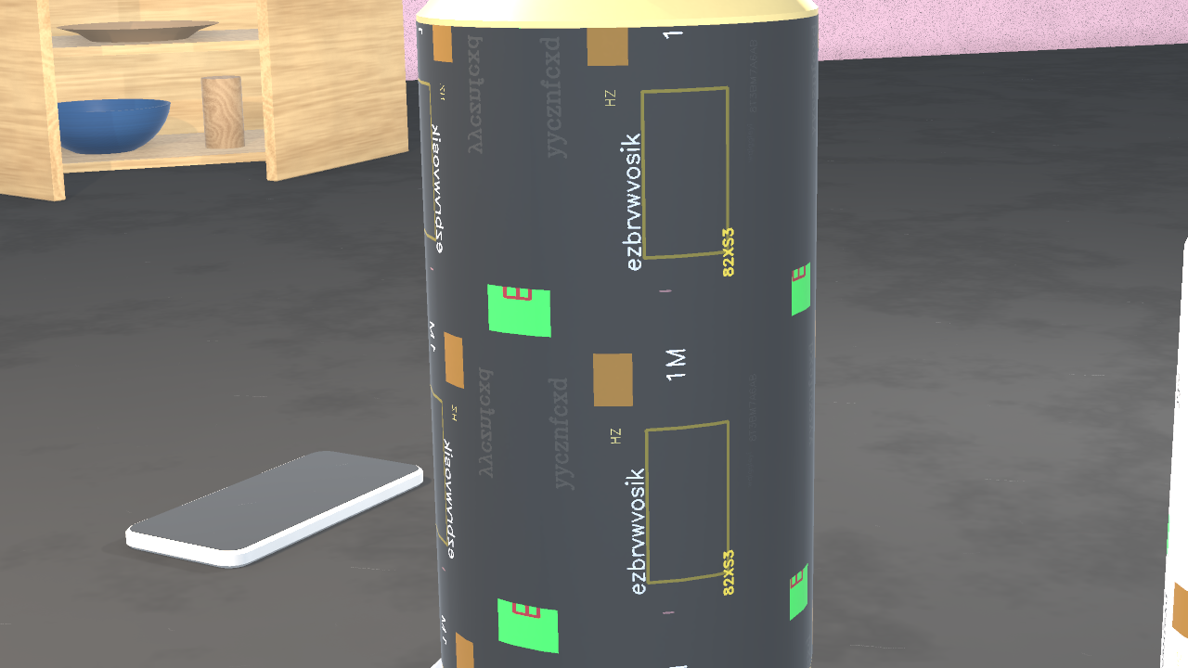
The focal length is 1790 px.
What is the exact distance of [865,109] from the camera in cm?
266.8

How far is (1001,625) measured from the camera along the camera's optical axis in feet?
2.349

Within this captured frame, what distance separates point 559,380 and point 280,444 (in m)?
0.732

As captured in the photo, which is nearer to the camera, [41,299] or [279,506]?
[279,506]

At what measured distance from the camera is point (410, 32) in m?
3.321

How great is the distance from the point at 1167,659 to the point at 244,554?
42.5 cm

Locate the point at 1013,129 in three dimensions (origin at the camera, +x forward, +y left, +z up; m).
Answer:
(2.389, -0.562, 0.274)

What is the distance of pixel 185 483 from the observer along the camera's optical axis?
92.0cm

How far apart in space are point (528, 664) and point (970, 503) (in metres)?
0.609

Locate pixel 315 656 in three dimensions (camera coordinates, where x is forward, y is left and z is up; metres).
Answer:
(0.699, 0.109, -0.126)

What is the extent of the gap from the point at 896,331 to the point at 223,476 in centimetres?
50.6

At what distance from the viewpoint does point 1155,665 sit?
675 mm

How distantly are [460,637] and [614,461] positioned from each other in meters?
0.047

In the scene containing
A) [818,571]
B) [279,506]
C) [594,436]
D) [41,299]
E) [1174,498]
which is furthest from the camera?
[41,299]

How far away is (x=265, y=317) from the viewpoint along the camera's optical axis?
1312 millimetres

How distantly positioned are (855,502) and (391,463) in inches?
9.36

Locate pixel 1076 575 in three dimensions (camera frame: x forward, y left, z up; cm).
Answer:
(76.9, -20.8, -10.4)

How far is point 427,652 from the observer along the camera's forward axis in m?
0.700

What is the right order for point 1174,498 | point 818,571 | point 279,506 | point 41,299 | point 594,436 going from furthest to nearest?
1. point 41,299
2. point 279,506
3. point 818,571
4. point 1174,498
5. point 594,436

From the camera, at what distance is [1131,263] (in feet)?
4.768

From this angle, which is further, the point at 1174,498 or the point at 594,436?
the point at 1174,498

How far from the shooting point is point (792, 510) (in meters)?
0.295
